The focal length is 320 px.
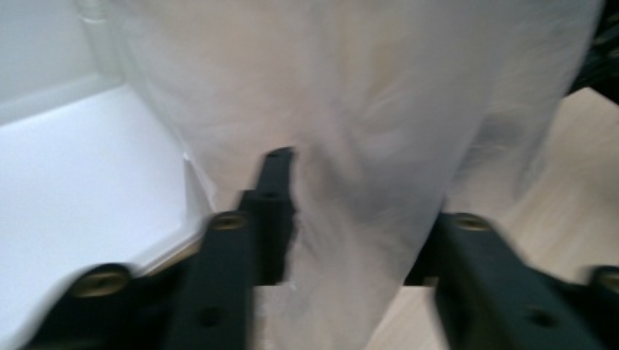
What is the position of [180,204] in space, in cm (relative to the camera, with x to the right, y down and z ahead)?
(-9.6, 2.3, 23.8)

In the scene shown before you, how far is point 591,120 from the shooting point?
16.38 inches

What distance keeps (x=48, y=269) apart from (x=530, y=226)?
0.380 meters

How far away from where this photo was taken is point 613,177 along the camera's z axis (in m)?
0.355

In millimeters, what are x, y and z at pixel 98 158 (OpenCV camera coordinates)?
(-165, -13, 247)

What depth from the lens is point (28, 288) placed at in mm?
190

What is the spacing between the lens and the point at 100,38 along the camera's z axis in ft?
0.867

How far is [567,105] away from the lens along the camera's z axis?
16.75 inches

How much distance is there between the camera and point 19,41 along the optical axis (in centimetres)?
23.7

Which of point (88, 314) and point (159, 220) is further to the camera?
point (159, 220)

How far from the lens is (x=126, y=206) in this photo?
0.230 meters

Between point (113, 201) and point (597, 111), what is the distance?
58.8cm

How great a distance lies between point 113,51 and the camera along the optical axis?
0.273 m

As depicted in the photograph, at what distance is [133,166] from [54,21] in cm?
12.8

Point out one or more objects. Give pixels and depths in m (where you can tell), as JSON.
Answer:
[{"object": "tray", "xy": [75, 191], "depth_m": 0.229}, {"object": "bag", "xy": [365, 110]}]

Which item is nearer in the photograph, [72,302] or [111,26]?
[72,302]

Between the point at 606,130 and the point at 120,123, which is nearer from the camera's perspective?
the point at 120,123

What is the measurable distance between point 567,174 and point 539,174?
3.8 cm
